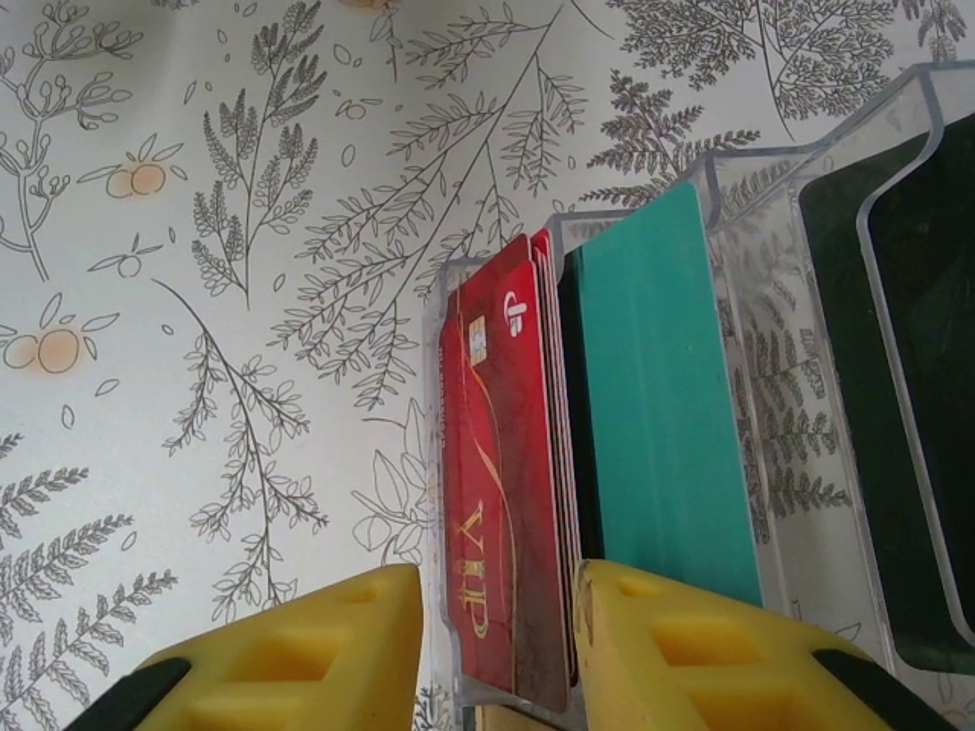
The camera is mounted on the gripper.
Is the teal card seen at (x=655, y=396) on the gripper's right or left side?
Right.
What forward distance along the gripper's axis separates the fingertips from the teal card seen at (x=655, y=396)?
2.8cm.
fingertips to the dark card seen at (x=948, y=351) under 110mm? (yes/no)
Yes.
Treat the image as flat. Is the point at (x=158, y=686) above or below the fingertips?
Below.
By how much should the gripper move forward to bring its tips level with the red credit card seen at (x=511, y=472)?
3.3cm.
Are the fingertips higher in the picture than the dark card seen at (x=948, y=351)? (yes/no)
No.
